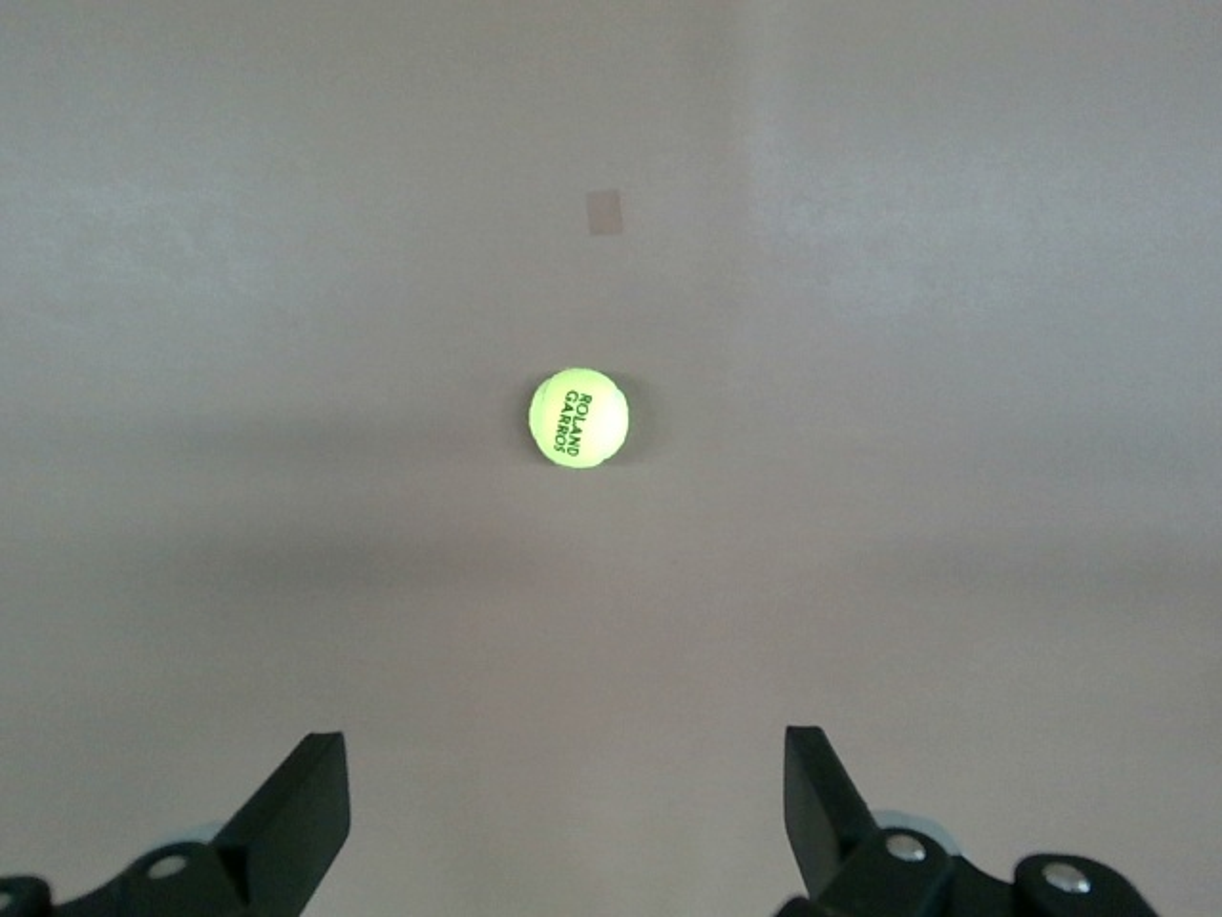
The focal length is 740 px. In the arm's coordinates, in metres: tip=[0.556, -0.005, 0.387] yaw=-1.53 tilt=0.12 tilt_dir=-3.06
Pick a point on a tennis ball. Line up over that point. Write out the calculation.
Tennis ball: at (579, 409)
Going straight down, the gripper lands at: (598, 453)
Error right in the image ≈ -0.012 m
Error up in the image ≈ 0.030 m
Image right, in the arm's axes = (cos(yaw), sin(yaw)) = (cos(-1.53), sin(-1.53)) = (0.041, -0.999)
Image up, in the arm's axes = (-sin(yaw), cos(yaw)) = (0.999, 0.041)
Move = error right * image right + error up * image up = -0.012 * (0.041, -0.999) + 0.030 * (0.999, 0.041) = (0.029, 0.013) m
New position = tip + move = (0.556, -0.005) + (0.029, 0.013) = (0.585, 0.008) m
Length of the move = sqrt(0.029^2 + 0.013^2) = 0.032 m
Lined up already (within 0.02 m)? 0.032 >= 0.02, so no
